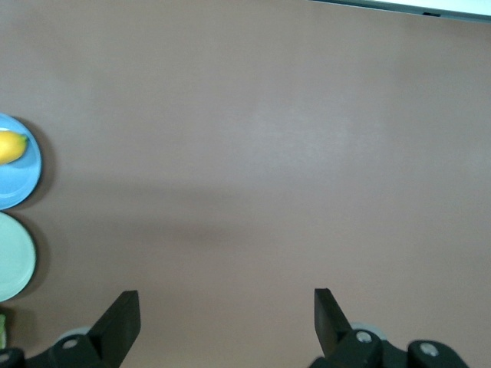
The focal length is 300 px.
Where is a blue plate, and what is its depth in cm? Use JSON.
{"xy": [19, 175], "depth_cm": 61.2}
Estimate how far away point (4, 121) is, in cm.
59.5
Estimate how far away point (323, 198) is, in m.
0.632
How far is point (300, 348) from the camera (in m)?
0.664
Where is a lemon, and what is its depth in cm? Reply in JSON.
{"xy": [12, 142], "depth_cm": 57.6}
